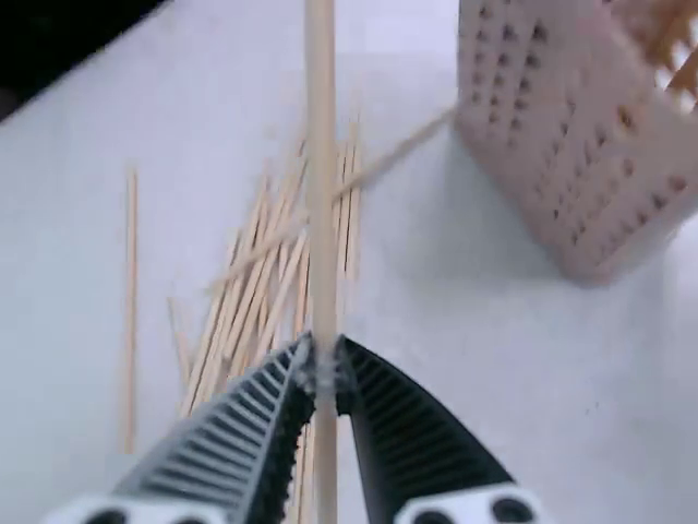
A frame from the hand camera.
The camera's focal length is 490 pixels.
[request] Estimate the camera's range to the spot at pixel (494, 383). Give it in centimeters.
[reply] Close to 28.4 centimetres.
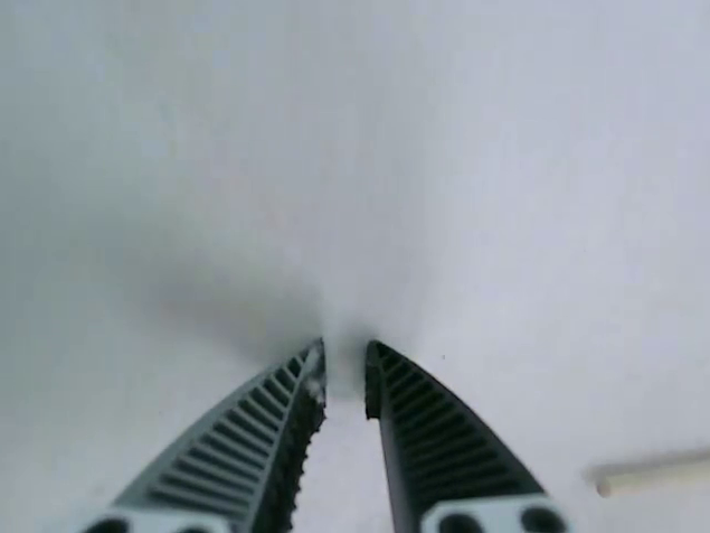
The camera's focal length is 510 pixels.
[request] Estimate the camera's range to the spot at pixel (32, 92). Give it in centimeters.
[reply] Close to 11.1 centimetres.
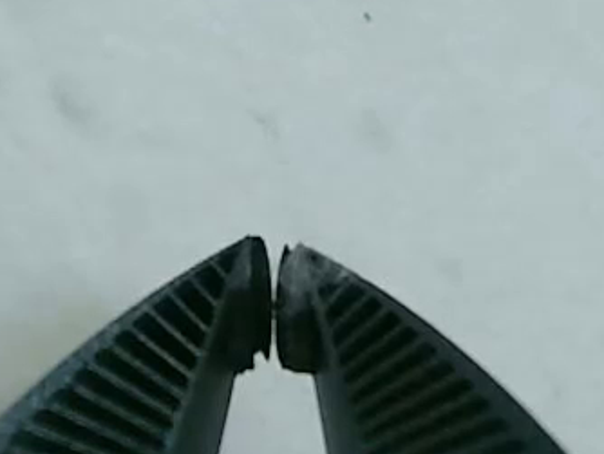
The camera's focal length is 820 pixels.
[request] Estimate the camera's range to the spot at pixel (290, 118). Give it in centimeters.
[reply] Close to 18.4 centimetres.
